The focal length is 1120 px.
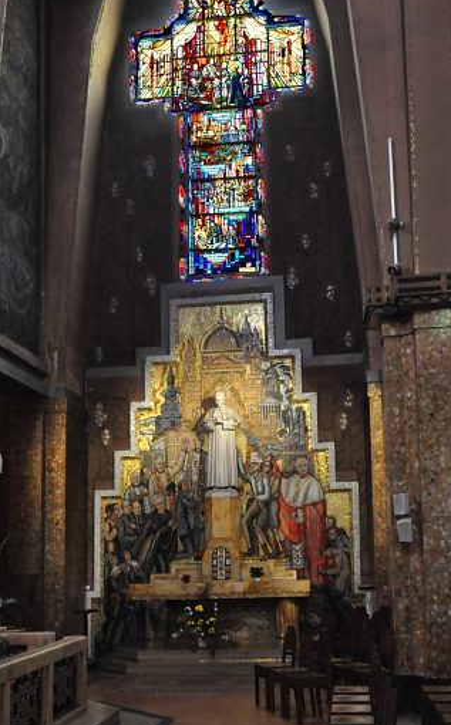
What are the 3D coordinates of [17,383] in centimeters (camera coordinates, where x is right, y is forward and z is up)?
(-277, 1498, -27)

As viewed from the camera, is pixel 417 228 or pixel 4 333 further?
pixel 4 333

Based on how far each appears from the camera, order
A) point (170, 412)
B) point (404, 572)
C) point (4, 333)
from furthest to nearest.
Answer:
1. point (170, 412)
2. point (4, 333)
3. point (404, 572)

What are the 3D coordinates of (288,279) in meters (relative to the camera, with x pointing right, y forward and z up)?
(0.96, 17.24, 1.28)

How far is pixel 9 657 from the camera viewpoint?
877cm

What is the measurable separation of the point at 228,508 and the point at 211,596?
1.31m

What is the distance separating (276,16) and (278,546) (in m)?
8.62

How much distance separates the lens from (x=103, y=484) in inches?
668

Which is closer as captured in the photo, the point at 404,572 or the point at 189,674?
the point at 404,572

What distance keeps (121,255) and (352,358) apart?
4.00 meters

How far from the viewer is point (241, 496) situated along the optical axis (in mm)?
16531

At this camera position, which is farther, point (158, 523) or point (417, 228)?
point (158, 523)

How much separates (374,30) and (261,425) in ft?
20.5

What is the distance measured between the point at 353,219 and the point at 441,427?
5307 millimetres

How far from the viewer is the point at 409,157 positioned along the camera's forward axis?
12.2 meters

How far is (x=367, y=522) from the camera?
1633 cm

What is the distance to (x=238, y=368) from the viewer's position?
17021 mm

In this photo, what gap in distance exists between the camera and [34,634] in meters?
10.5

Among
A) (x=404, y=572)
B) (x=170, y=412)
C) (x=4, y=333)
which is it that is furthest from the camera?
(x=170, y=412)

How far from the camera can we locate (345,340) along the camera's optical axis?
16.9 metres

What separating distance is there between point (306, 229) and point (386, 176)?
494 centimetres

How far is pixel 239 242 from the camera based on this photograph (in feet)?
58.1

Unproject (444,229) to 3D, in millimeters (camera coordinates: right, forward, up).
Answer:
(2311, 11798, 1403)
